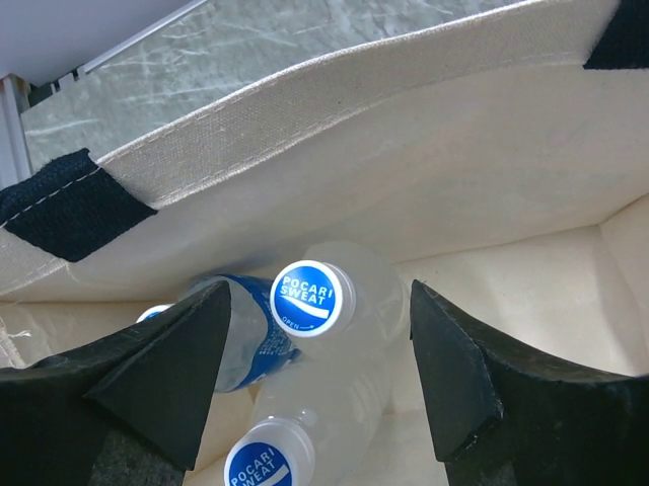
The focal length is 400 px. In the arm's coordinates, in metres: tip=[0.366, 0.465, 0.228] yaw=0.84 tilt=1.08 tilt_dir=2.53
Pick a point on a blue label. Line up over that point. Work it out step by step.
Blue label: pixel (258, 465)
Going straight down, the gripper lands at: (318, 290)
Gap right in the image ~ -0.023 m
Gap up in the image ~ -0.064 m
Image right, in the arm's axes = (cos(yaw), sin(yaw)) = (cos(0.84), sin(0.84)) = (0.667, 0.745)
Image up, in the arm's axes = (-sin(yaw), cos(yaw)) = (-0.745, 0.667)
Move = gap right * image right + gap up * image up = -0.023 * (0.667, 0.745) + (-0.064) * (-0.745, 0.667) = (0.032, -0.060) m
Target = tip + move = (0.366, 0.465) + (0.032, -0.060) = (0.398, 0.405) m
Distance to move = sqrt(0.032**2 + (-0.060)**2) = 0.068 m
Already lined up (within 0.02 m)? 0.068 >= 0.02, so no
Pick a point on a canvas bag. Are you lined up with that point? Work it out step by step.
Canvas bag: pixel (460, 149)
Going straight down, the gripper lands at: (318, 290)
Gap right in the image ~ 0.056 m
Gap up in the image ~ 0.059 m
Image right, in the arm's axes = (cos(yaw), sin(yaw)) = (cos(0.84), sin(0.84)) = (0.667, 0.745)
Image up, in the arm's axes = (-sin(yaw), cos(yaw)) = (-0.745, 0.667)
Move = gap right * image right + gap up * image up = 0.056 * (0.667, 0.745) + 0.059 * (-0.745, 0.667) = (-0.007, 0.081) m
Target = tip + move = (0.366, 0.465) + (-0.007, 0.081) = (0.359, 0.546) m
Distance to move = sqrt((-0.007)**2 + 0.081**2) = 0.081 m
Lined up (within 0.02 m)? 0.081 >= 0.02, so no
